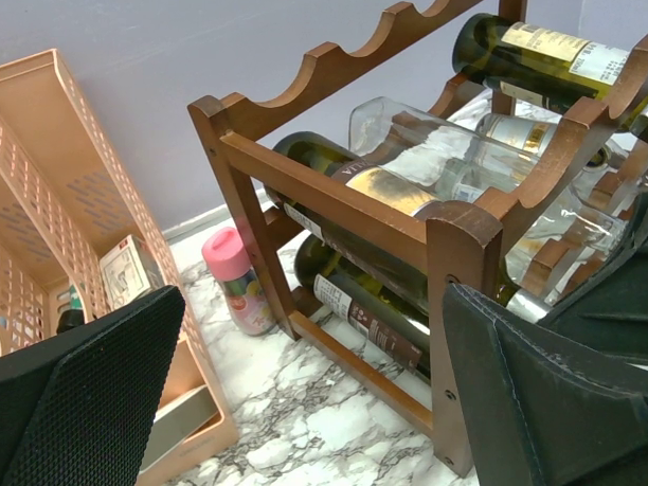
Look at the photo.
Determine how far the end effector tips are from the tan label located at <539, 40>. Roughly is fine. Answer: About 44 cm.
